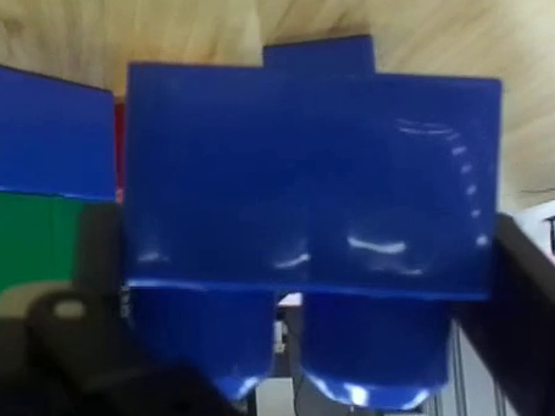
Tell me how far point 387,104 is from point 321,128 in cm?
1.1

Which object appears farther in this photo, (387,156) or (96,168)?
(96,168)

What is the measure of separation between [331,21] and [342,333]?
0.352 ft

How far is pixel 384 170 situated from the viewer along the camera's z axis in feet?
0.48

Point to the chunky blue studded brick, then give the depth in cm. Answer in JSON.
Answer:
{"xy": [311, 178], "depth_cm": 14.4}

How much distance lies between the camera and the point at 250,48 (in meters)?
0.25

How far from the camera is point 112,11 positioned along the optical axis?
21.3 cm

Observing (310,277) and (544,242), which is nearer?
(310,277)

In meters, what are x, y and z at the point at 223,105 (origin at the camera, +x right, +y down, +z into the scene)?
(-0.009, -0.016, 0.143)

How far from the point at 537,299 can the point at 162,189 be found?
0.06 m

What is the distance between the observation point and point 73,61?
252 millimetres

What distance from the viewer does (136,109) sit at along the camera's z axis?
0.14 meters

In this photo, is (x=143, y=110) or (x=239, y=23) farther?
(x=239, y=23)

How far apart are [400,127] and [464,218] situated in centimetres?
1.8

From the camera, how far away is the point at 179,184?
0.462 feet

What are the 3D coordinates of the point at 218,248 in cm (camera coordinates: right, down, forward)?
(-0.9, 0.6, 14.1)

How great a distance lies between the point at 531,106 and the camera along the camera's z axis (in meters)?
0.36

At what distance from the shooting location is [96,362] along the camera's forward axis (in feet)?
0.35
